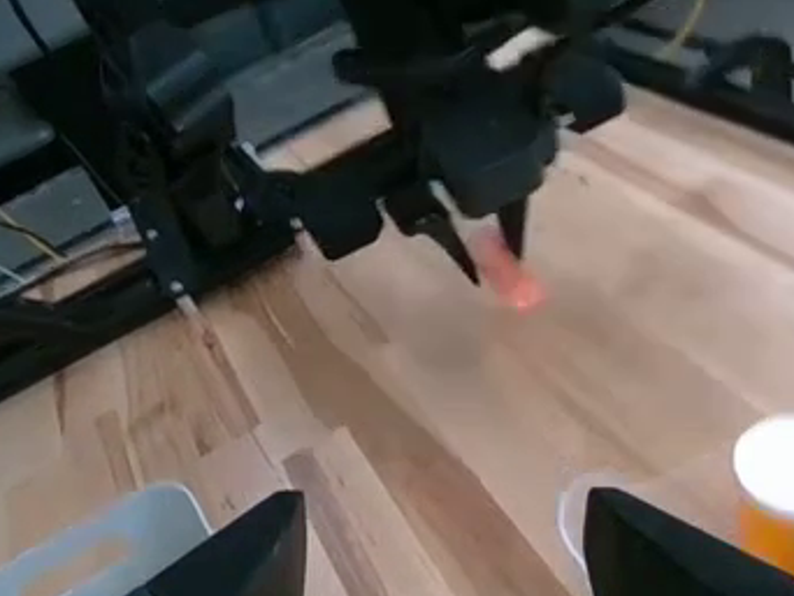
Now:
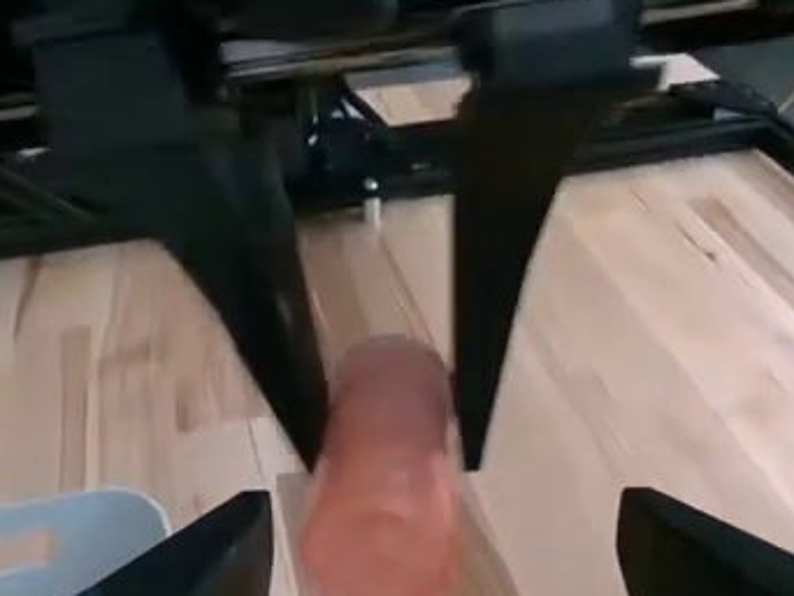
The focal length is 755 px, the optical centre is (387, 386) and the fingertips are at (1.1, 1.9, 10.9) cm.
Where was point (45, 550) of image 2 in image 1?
[121, 549]
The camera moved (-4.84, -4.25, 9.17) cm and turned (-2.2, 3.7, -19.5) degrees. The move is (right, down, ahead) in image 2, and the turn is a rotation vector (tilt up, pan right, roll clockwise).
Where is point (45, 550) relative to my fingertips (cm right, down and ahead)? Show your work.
In image 1: (121, 549)
Lens distortion: small
Without the rotation = (121, 549) rotated by (2.2, -3.7, 19.5) degrees = (32, 415)
Shift in y = 415 - 550 = -135 px
Pixels from centre = 415 - 386 = 29 px
Depth = (focal length * move down - pixels from centre * move ahead) / shift = (755 * (-4.25) - 29 * 9.17) / (-135) = (-3208.75 - 265.93) / (-135) = -3474.68 / (-135) = 25.7 cm
Right of the camera = (x - centre x) * depth / focal length = (45 - 387) * 25.7 / 755 = -11.6 cm
Down from the camera = (y - centre y) * depth / focal length = (550 - 386) * 25.7 / 755 = 5.6 cm
Offset = (right, down, depth) - fingertips = (-11.6, 5.6, 25.7) - (1.1, 1.9, 10.9) = (-12.7, 3.7, 14.8) cm
Between the fingers? no
